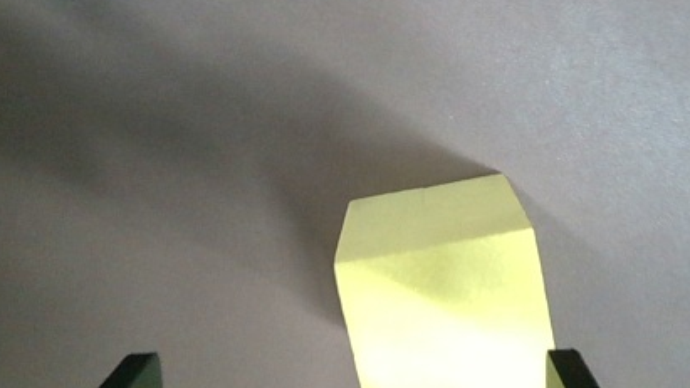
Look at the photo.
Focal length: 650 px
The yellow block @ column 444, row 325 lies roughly 38 millimetres from the fingertips.
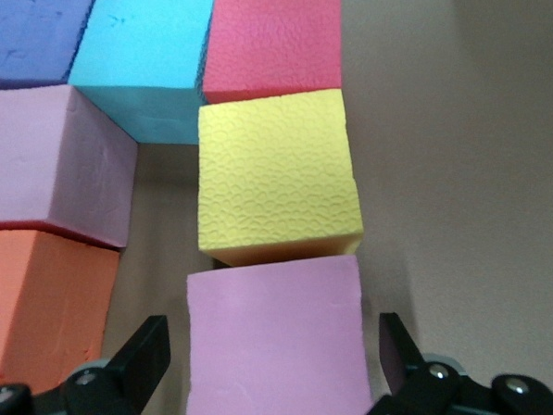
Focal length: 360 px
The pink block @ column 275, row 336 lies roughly 49 millimetres from the fingertips.
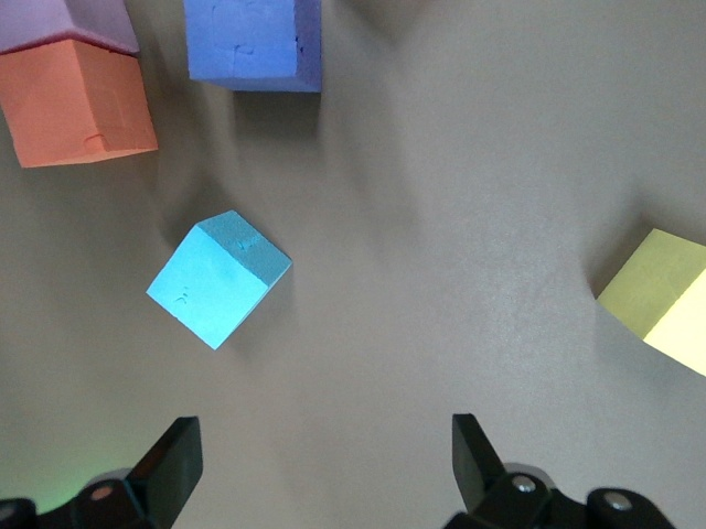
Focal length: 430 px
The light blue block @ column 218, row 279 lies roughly 131 millimetres from the fingertips.
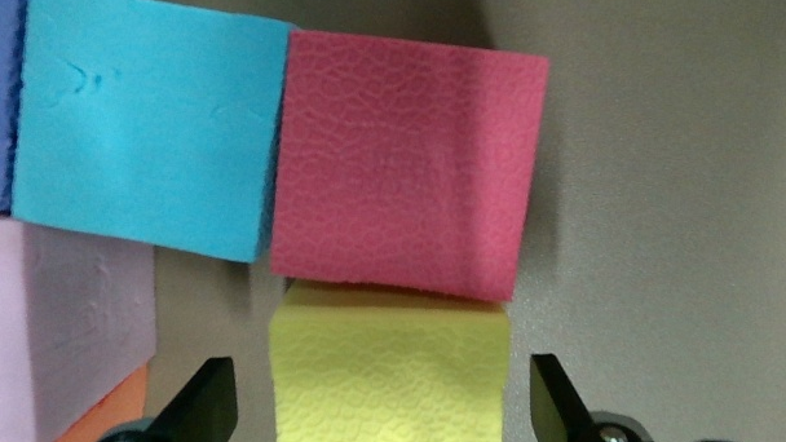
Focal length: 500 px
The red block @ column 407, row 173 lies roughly 77 millimetres from the fingertips.
